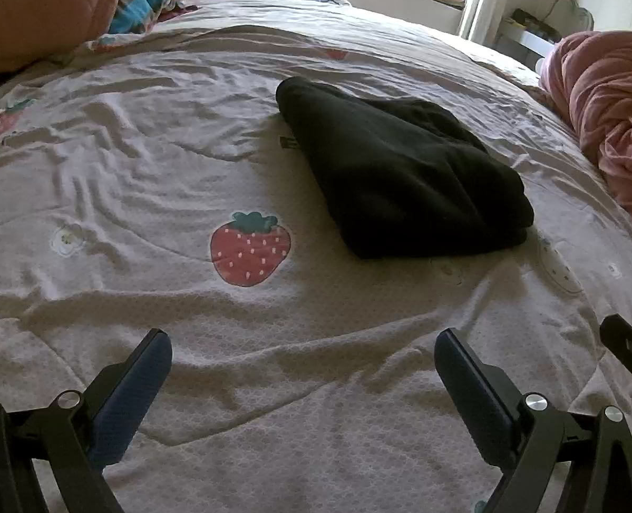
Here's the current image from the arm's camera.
further back: the spot at pixel (299, 209) or the black garment located at (402, 178) ... spot at pixel (299, 209)
distance from the black garment located at (402, 178) to the strawberry-print bedspread located at (144, 204) (inches) ... 8.0
greater camera distance (the spot at pixel (241, 455), the strawberry-print bedspread located at (144, 204)) ... strawberry-print bedspread located at (144, 204)
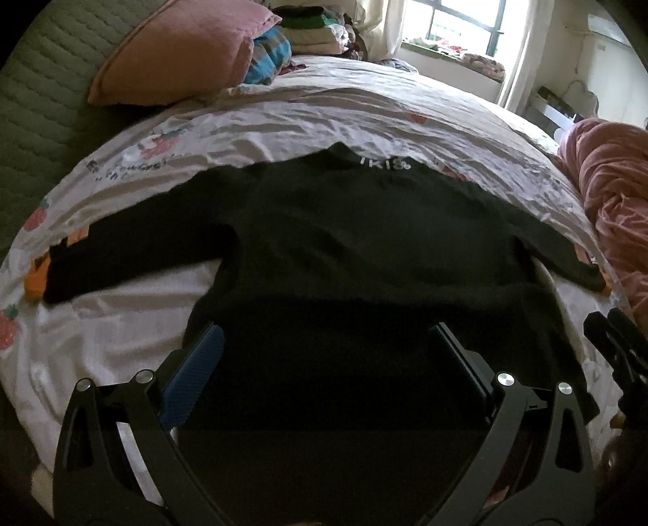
further back: the bed sheet located at (121, 323) or the black sweater located at (344, 234) ... black sweater
distance from the black sweater located at (344, 234) to the spot at pixel (465, 181) (inches) ... 10.9
greater camera distance (the spot at pixel (182, 410), the spot at pixel (120, 330)) ... spot at pixel (120, 330)
